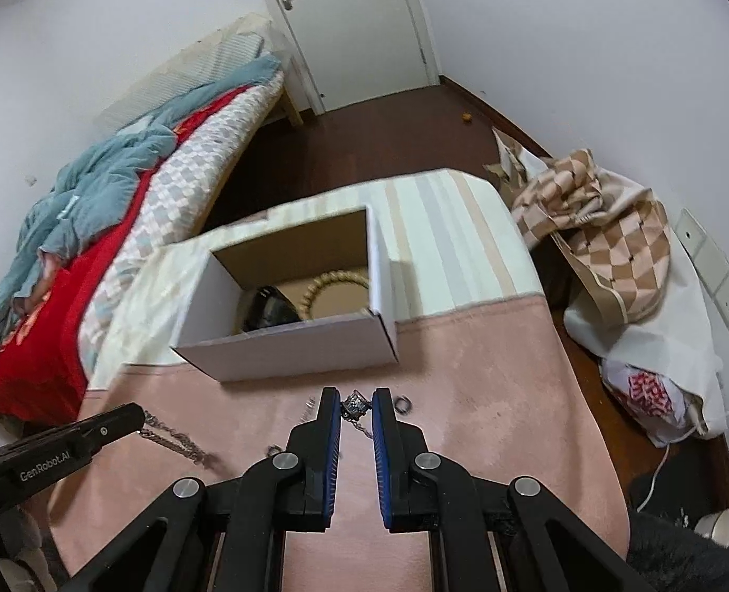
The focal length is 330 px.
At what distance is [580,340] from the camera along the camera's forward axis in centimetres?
60.6

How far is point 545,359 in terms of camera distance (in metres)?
0.22

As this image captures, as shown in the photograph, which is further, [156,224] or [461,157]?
[461,157]

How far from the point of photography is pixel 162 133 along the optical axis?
0.83m

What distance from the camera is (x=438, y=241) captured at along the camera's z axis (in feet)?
1.08

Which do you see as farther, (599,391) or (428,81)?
(428,81)

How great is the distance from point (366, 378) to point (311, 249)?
0.457ft

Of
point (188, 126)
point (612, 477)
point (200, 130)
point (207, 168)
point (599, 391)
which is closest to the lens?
point (612, 477)

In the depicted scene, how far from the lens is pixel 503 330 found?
24.9cm

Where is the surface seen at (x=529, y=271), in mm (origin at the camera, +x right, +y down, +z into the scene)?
(154, -24, 275)

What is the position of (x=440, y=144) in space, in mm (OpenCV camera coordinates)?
(355, -707, 1373)

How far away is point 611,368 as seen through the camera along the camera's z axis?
50.6cm

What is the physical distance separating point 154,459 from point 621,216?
871mm

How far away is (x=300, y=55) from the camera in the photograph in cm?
173.8

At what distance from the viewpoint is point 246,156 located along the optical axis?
76.73 inches

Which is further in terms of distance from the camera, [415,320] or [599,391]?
[599,391]

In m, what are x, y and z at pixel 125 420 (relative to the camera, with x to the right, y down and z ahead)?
(-0.153, 0.078, 0.155)

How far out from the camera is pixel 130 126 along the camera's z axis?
1666mm

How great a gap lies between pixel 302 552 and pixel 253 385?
158 mm

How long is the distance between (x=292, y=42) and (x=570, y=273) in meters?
2.15

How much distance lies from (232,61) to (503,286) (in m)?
2.24

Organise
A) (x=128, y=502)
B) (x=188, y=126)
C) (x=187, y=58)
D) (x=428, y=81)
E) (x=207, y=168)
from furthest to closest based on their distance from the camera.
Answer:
(x=428, y=81) > (x=187, y=58) > (x=188, y=126) > (x=207, y=168) > (x=128, y=502)

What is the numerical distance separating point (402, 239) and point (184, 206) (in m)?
0.56
